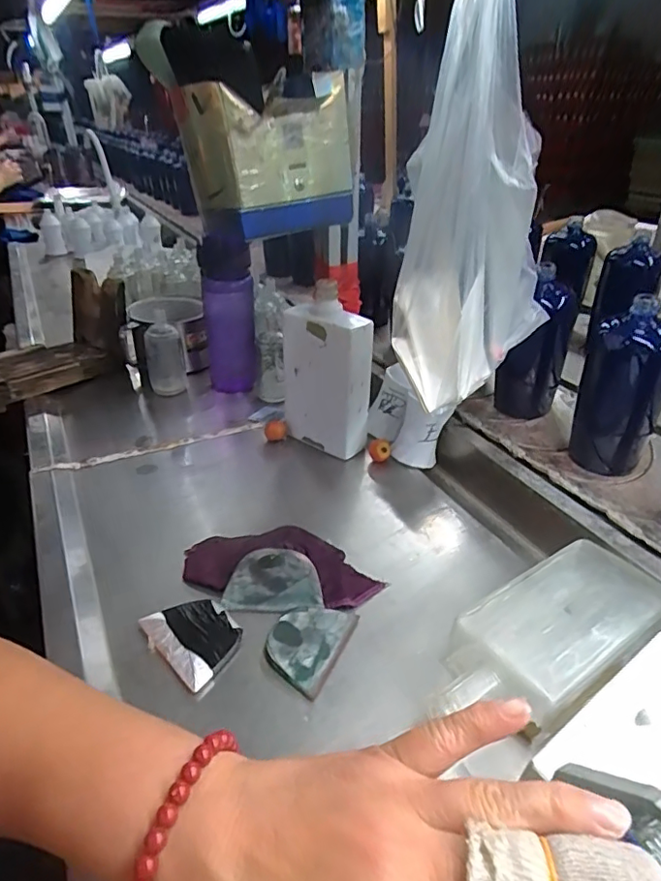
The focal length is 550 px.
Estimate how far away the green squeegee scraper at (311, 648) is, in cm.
44.4
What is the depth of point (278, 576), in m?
0.480
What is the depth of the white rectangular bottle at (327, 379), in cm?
68.2
